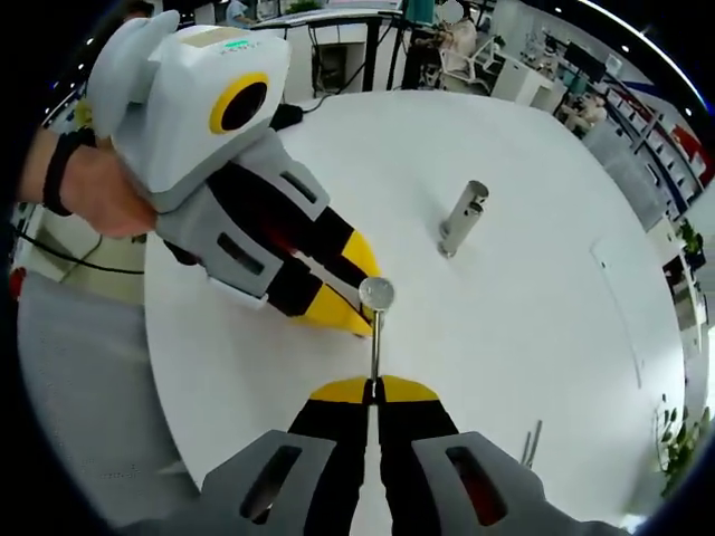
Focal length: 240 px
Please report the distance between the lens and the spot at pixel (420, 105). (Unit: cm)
34.9 centimetres
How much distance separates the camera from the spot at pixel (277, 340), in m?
0.166 metres
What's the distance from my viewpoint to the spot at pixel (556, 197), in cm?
28.9 centimetres
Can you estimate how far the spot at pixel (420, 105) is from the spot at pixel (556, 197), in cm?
29.0 centimetres
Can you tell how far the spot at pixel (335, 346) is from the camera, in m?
0.169 metres
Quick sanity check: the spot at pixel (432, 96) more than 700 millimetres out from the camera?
nope
